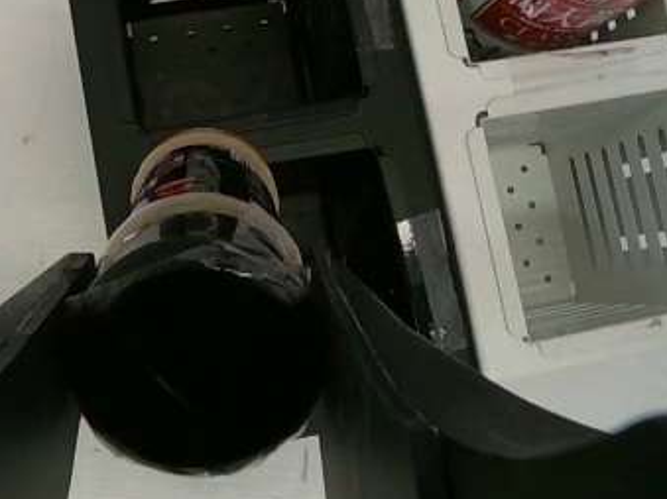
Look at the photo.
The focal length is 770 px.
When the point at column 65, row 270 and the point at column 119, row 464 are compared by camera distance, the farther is the point at column 119, row 464.
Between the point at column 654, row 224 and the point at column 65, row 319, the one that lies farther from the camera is the point at column 654, row 224.
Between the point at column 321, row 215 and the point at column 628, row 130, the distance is 13.0 centimetres.
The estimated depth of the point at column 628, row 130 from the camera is 30.8 centimetres.
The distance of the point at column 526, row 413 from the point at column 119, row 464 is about 30.8 centimetres.
